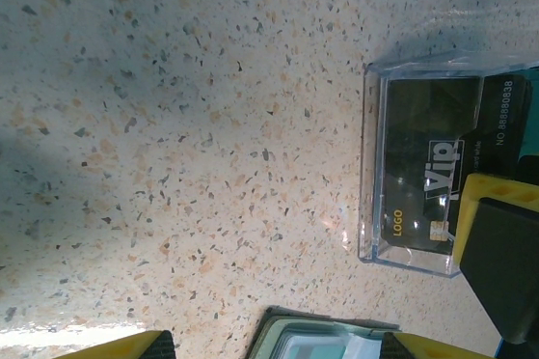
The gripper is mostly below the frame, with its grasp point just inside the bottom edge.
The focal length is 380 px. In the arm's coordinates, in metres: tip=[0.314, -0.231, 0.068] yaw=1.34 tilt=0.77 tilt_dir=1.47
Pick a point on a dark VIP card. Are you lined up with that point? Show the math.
Dark VIP card: pixel (442, 143)
Spot straight below the gripper: (166, 266)
Offset right in the picture: about 0.136 m
Offset up in the picture: about 0.029 m
Picture right, in the arm's axes = (cos(yaw), sin(yaw)) = (cos(1.34), sin(1.34)) = (0.229, 0.973)
Picture up, in the arm's axes = (-sin(yaw), cos(yaw)) = (-0.973, 0.229)
Move = offset right * picture right + offset up * picture up = 0.136 * (0.229, 0.973) + 0.029 * (-0.973, 0.229) = (0.003, 0.139) m
New position = tip + move = (0.314, -0.231) + (0.003, 0.139) = (0.317, -0.092) m
Distance to move = sqrt(0.003^2 + 0.139^2) = 0.139 m
Lined up (within 0.02 m)? 0.139 >= 0.02, so no
